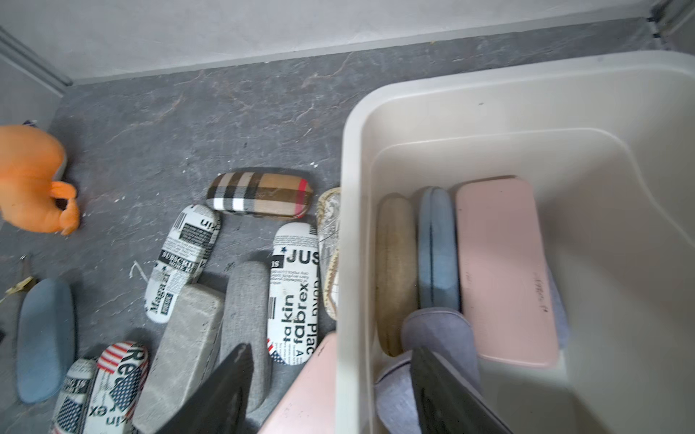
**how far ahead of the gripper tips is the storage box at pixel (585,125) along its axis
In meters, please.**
about 0.134 meters

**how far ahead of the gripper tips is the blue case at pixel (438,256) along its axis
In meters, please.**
about 0.139 meters

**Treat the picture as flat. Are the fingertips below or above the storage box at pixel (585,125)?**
below

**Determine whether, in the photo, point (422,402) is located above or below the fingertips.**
below

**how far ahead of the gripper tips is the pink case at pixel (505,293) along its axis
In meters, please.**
about 0.109 meters

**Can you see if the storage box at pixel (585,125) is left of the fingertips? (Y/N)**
N

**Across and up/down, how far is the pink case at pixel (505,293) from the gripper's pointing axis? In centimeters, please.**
right: 15.5 centimeters, down: 7.0 centimeters

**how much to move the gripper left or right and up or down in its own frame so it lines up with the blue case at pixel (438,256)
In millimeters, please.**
right: 102 millimeters, down: 54 millimeters

